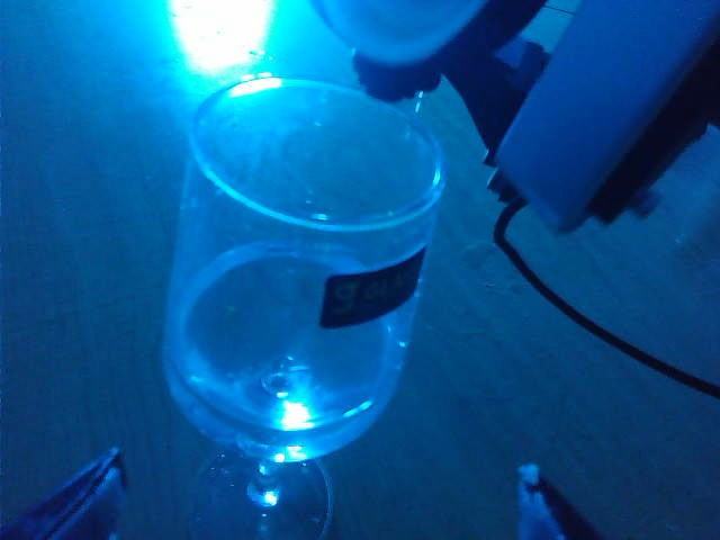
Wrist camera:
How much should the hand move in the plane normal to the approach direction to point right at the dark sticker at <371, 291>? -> The gripper should go 0.009 m right and 0.023 m up.
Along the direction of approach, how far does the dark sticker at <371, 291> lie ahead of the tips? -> About 0.028 m along the axis.
